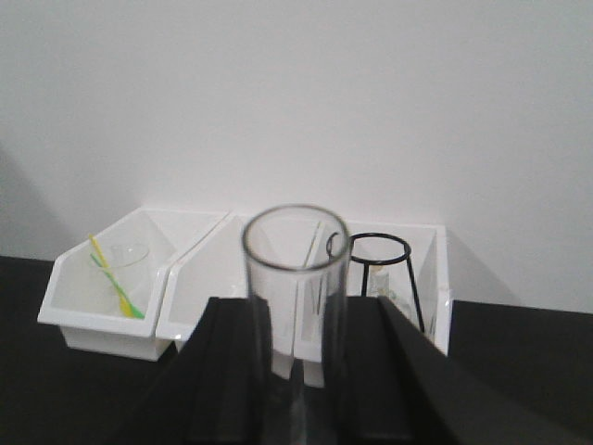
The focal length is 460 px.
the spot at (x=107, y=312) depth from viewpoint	24.5 in
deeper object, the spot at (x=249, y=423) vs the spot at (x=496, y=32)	the spot at (x=496, y=32)
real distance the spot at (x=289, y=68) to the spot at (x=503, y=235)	14.2 in
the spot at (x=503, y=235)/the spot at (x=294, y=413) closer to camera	the spot at (x=294, y=413)
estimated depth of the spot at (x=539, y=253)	24.1 in
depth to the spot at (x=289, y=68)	24.1 in
